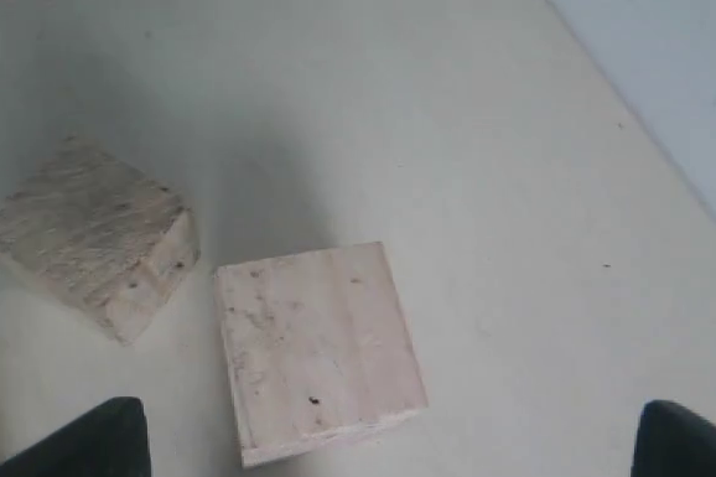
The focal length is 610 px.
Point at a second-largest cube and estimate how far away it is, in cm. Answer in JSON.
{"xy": [321, 352], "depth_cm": 19.5}
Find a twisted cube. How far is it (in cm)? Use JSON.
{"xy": [97, 234], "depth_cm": 20.9}
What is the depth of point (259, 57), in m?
0.313
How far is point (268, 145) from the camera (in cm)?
29.3
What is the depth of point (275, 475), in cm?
23.6
